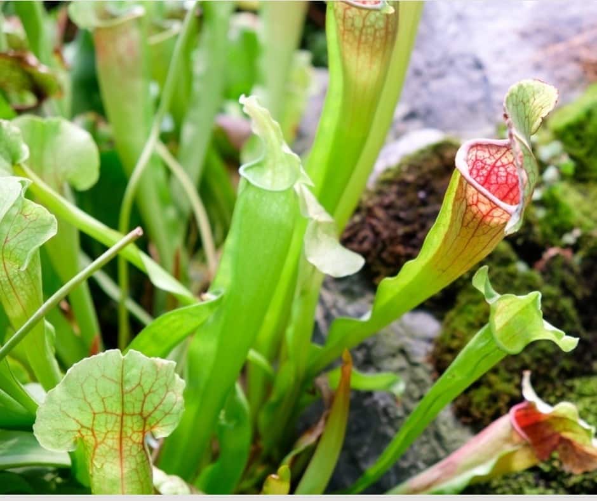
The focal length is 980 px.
- Does the broad green leaf at pixel x=239, y=307 surpass 0.014 meters in width? Yes or no?
- Yes.
- The broad green leaf at pixel x=239, y=307 is how far from the camera?
- 0.486 meters.
